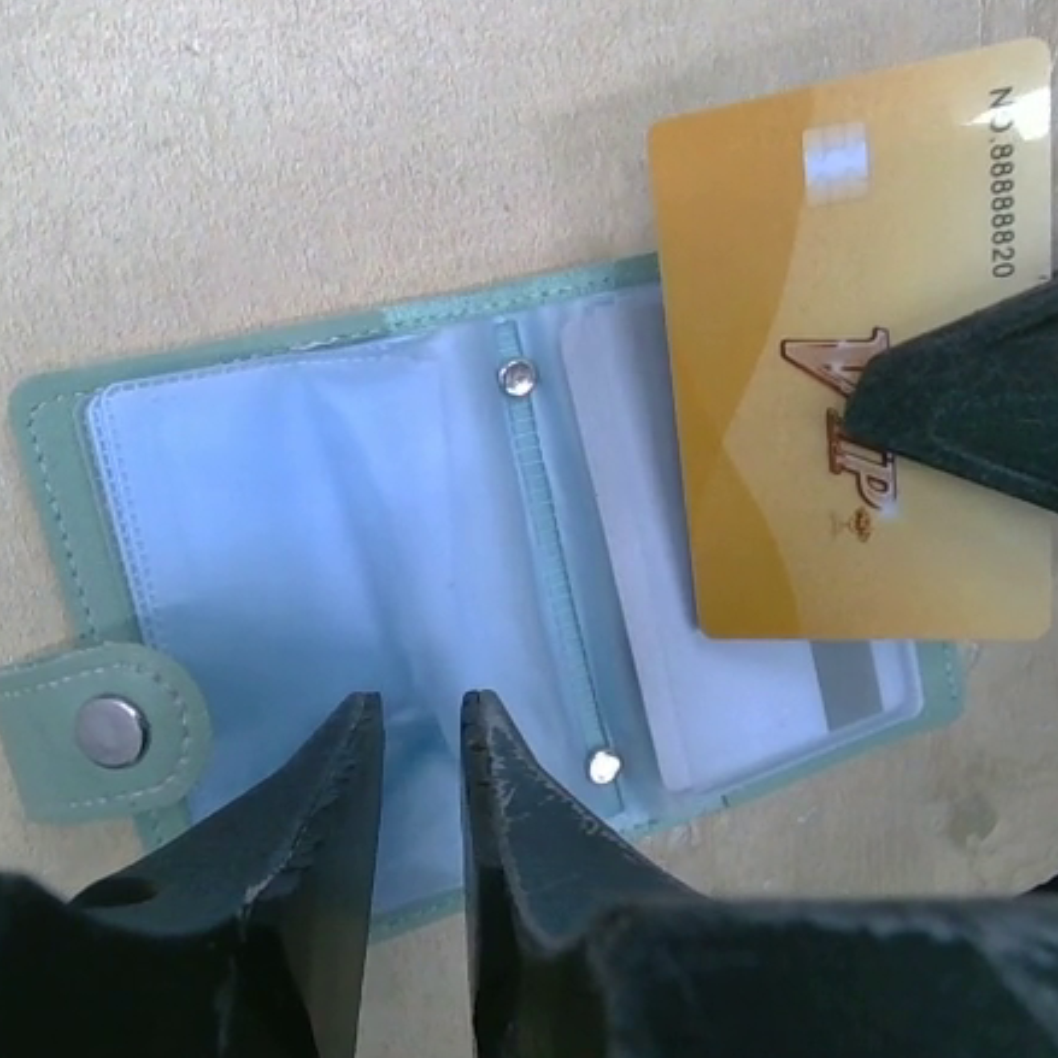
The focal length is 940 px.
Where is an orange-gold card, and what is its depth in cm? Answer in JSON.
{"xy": [837, 215], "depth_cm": 13.5}
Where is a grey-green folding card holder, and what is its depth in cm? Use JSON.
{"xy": [415, 504], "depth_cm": 15.5}
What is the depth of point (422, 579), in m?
0.16
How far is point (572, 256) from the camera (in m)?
0.17
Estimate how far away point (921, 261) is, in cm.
13.2
